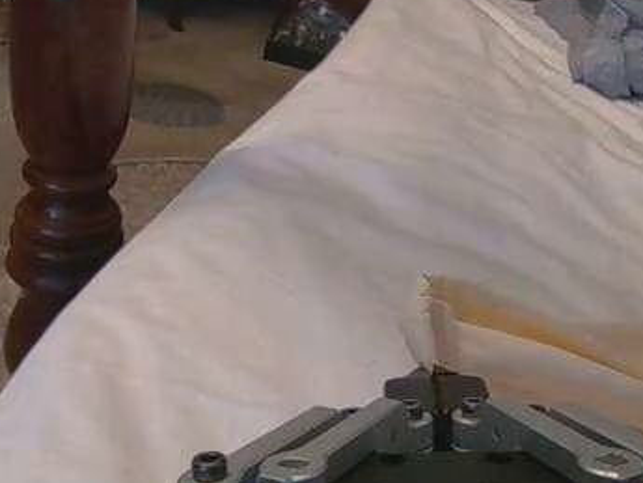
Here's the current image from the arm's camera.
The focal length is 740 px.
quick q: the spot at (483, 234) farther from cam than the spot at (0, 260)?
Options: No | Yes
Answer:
No
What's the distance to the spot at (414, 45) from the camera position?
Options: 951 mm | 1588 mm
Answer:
951 mm
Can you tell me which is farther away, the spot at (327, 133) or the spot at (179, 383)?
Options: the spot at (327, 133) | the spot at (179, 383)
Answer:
the spot at (327, 133)
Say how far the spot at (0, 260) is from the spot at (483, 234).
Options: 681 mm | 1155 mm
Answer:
1155 mm
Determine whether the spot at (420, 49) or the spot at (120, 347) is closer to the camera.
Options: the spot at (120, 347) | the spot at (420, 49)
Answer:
the spot at (120, 347)
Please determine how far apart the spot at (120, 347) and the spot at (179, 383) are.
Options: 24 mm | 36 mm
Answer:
36 mm
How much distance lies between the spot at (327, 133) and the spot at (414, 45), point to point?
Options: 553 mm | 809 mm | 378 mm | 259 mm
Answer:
378 mm
